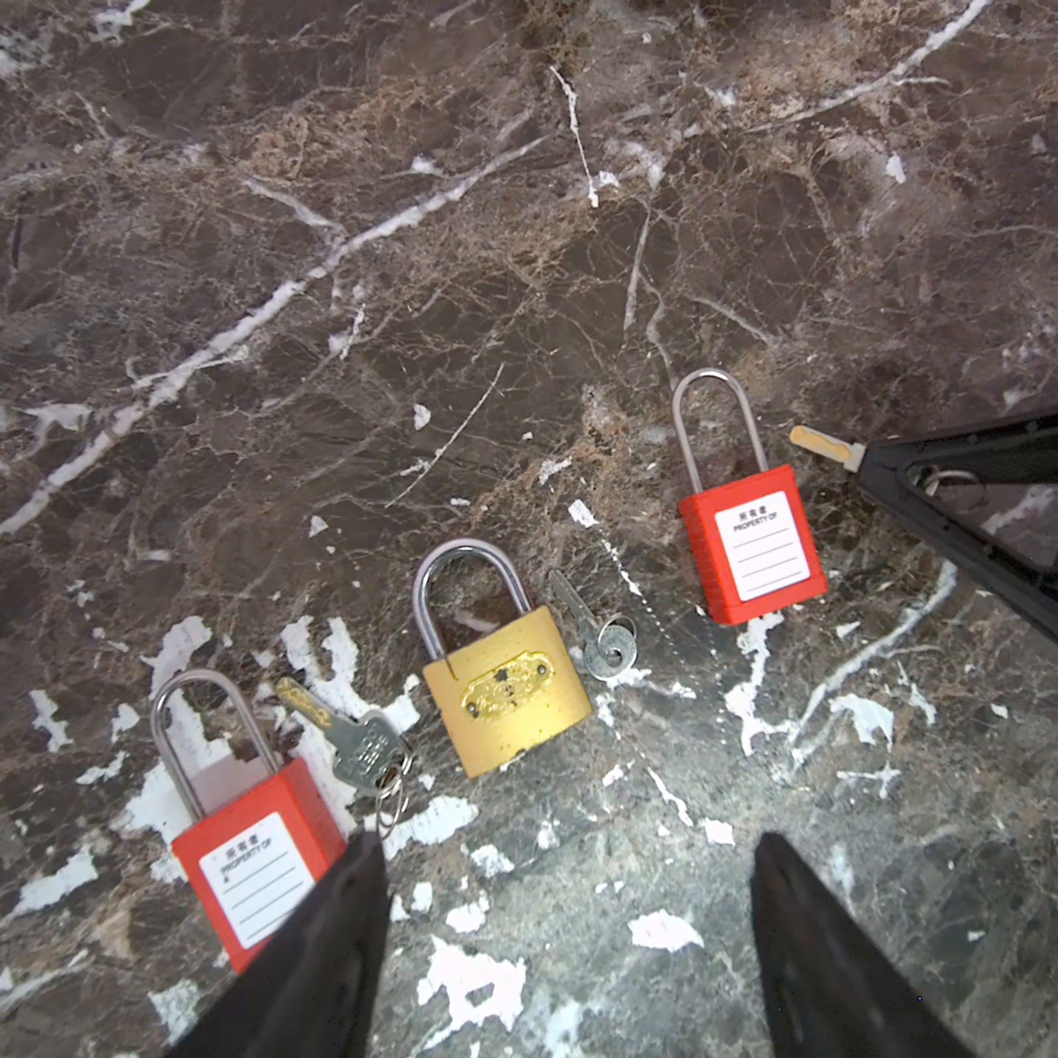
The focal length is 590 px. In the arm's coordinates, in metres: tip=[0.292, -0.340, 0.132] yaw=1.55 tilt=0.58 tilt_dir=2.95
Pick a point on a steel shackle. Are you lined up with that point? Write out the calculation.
Steel shackle: at (460, 545)
Where the gripper would land: (522, 726)
Offset right in the picture ≈ -0.021 m
Offset up in the picture ≈ 0.058 m
Picture right, in the arm's axes = (cos(yaw), sin(yaw)) = (cos(1.55), sin(1.55)) = (0.021, 1.000)
Picture up, in the arm's axes = (-sin(yaw), cos(yaw)) = (-1.000, 0.021)
Move = offset right * picture right + offset up * picture up = -0.021 * (0.021, 1.000) + 0.058 * (-1.000, 0.021) = (-0.058, -0.020) m
Target = tip + move = (0.292, -0.340) + (-0.058, -0.020) = (0.234, -0.360) m
Distance to move = sqrt((-0.058)^2 + (-0.020)^2) = 0.061 m
Lined up (within 0.02 m)? 0.061 >= 0.02, so no
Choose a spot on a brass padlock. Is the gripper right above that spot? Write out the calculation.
Brass padlock: at (508, 689)
Where the gripper would land: (522, 726)
Offset right in the picture ≈ -0.005 m
Offset up in the picture ≈ 0.012 m
Picture right, in the arm's axes = (cos(yaw), sin(yaw)) = (cos(1.55), sin(1.55)) = (0.021, 1.000)
Picture up, in the arm's axes = (-sin(yaw), cos(yaw)) = (-1.000, 0.021)
Move = offset right * picture right + offset up * picture up = -0.005 * (0.021, 1.000) + 0.012 * (-1.000, 0.021) = (-0.012, -0.005) m
Target = tip + move = (0.292, -0.340) + (-0.012, -0.005) = (0.280, -0.345) m
Distance to move = sqrt((-0.012)^2 + (-0.005)^2) = 0.013 m
Lined up (within 0.02 m)? 0.013 < 0.02, so yes
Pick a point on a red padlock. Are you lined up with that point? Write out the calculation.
Red padlock: at (748, 531)
Where the gripper would land: (522, 726)
Offset right in the picture ≈ 0.080 m
Offset up in the picture ≈ 0.062 m
Picture right, in the arm's axes = (cos(yaw), sin(yaw)) = (cos(1.55), sin(1.55)) = (0.021, 1.000)
Picture up, in the arm's axes = (-sin(yaw), cos(yaw)) = (-1.000, 0.021)
Move = offset right * picture right + offset up * picture up = 0.080 * (0.021, 1.000) + 0.062 * (-1.000, 0.021) = (-0.060, 0.081) m
Target = tip + move = (0.292, -0.340) + (-0.060, 0.081) = (0.232, -0.259) m
Distance to move = sqrt((-0.060)^2 + 0.081^2) = 0.101 m
Lined up (within 0.02 m)? 0.101 >= 0.02, so no
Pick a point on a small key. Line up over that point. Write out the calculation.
Small key: at (372, 755)
Where the gripper would land: (522, 726)
Offset right in the picture ≈ -0.052 m
Offset up in the picture ≈ -0.010 m
Picture right, in the arm's axes = (cos(yaw), sin(yaw)) = (cos(1.55), sin(1.55)) = (0.021, 1.000)
Picture up, in the arm's axes = (-sin(yaw), cos(yaw)) = (-1.000, 0.021)
Move = offset right * picture right + offset up * picture up = -0.052 * (0.021, 1.000) + (-0.010) * (-1.000, 0.021) = (0.009, -0.052) m
Target = tip + move = (0.292, -0.340) + (0.009, -0.052) = (0.301, -0.392) m
Distance to move = sqrt(0.009^2 + (-0.052)^2) = 0.053 m
Lined up to begin with (within 0.02 m)? 0.053 >= 0.02, so no
